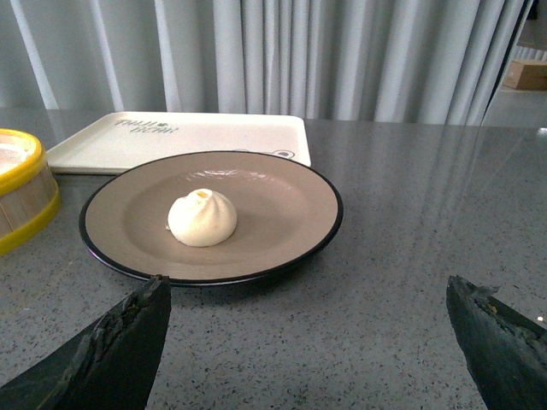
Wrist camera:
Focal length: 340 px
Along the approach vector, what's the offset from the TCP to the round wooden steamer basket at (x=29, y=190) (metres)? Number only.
0.217

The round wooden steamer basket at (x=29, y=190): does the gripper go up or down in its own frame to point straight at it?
down

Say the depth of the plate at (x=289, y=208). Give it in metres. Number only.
0.336

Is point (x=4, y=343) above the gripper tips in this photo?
no

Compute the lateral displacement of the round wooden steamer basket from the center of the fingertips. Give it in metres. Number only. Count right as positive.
-0.246

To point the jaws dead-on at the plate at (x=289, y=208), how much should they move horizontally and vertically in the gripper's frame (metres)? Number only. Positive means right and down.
[0.007, 0.098]

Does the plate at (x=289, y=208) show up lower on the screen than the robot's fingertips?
no

